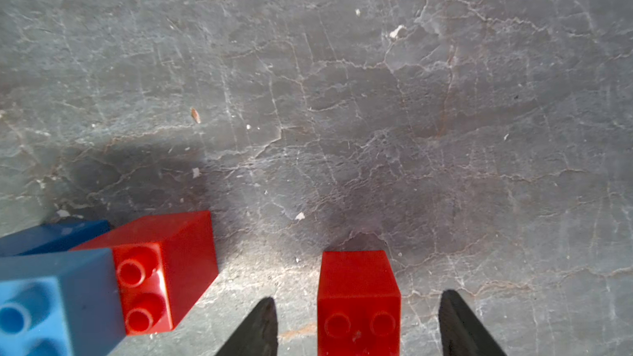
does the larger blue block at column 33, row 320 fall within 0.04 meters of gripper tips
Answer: No
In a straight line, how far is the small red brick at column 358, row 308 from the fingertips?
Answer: Around 0.4 centimeters, I'd say.
